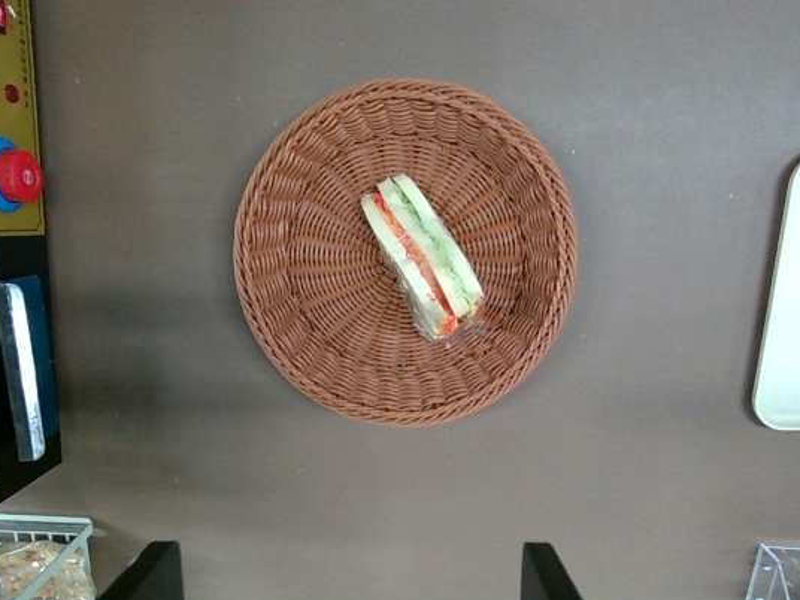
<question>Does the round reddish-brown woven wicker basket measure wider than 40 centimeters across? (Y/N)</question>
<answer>N</answer>
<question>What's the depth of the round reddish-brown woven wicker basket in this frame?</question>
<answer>Approx. 55.2 centimeters</answer>
